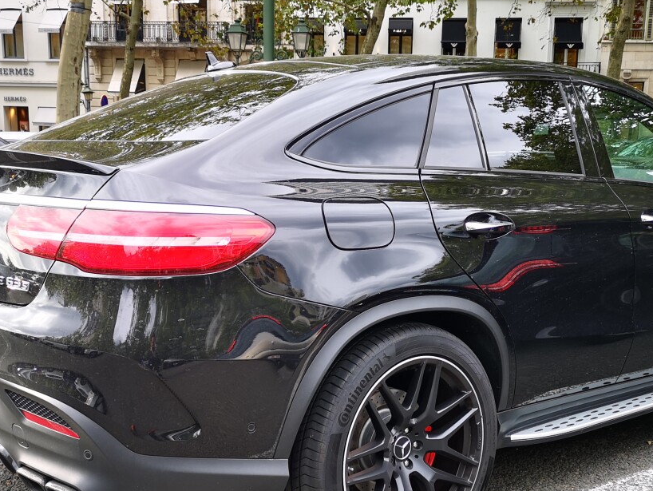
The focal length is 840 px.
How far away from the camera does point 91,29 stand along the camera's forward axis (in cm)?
4094

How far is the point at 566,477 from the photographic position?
3398 millimetres

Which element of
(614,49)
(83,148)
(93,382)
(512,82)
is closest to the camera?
(93,382)

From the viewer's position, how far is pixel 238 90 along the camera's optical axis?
3.01 m

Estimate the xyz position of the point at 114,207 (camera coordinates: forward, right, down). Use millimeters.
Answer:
(2219, -548, -95)

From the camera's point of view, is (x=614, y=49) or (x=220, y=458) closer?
(x=220, y=458)

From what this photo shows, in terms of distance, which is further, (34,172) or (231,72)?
(231,72)

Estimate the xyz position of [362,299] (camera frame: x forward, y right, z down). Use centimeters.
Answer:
(242, 11, 16)

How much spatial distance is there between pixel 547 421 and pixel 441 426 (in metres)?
0.57

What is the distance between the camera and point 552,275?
2.94 m

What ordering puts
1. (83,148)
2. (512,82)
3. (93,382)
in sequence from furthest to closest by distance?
(512,82) → (83,148) → (93,382)

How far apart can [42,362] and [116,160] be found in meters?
0.59

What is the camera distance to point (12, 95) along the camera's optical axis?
41.2m

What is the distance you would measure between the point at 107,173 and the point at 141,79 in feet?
132

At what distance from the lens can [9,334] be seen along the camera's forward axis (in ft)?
7.64

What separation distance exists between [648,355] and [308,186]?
180cm

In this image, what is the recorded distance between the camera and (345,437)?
241 cm

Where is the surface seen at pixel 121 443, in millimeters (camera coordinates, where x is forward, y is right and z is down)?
(2201, -535, 519)

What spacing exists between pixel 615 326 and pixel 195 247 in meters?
1.80

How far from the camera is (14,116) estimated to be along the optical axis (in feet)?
137

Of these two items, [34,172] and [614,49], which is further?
[614,49]

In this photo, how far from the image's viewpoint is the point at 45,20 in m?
39.7

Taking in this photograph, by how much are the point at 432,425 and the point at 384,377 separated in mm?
325
